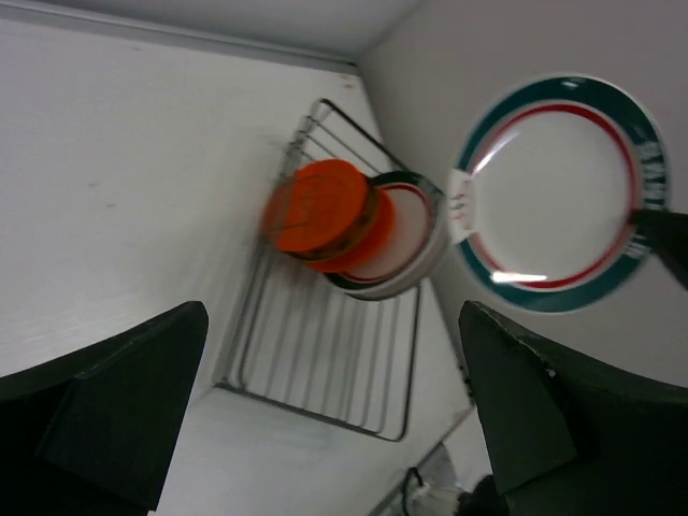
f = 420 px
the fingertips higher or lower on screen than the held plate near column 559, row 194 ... lower
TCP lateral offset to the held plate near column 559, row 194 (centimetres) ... right: 19.1
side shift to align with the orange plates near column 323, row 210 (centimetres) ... left: 2.1
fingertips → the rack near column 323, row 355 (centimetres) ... 44.8
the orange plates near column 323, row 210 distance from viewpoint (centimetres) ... 53.8
